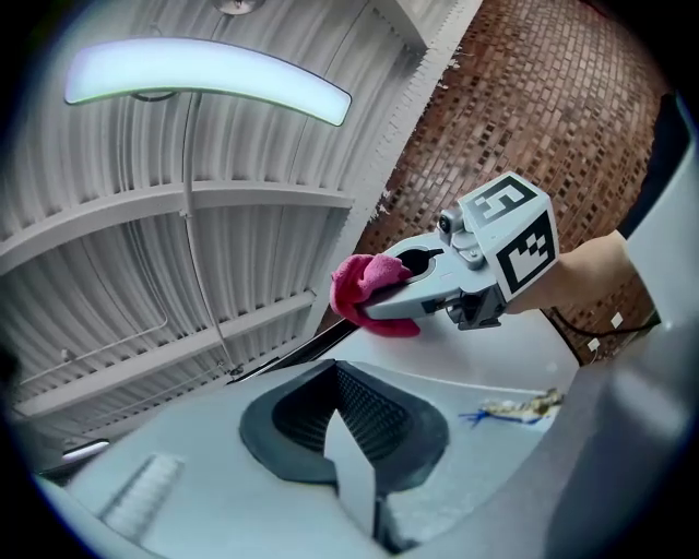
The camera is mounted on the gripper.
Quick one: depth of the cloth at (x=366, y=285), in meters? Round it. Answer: Approximately 0.14m.
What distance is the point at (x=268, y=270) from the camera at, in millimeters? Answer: 1505mm or so.
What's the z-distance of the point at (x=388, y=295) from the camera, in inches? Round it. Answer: Roughly 6in.
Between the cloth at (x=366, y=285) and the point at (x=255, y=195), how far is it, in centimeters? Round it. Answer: Somewhere around 102cm.
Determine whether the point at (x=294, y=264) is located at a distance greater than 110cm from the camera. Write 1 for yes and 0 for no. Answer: 1
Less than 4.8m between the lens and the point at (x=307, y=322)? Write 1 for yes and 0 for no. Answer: 1
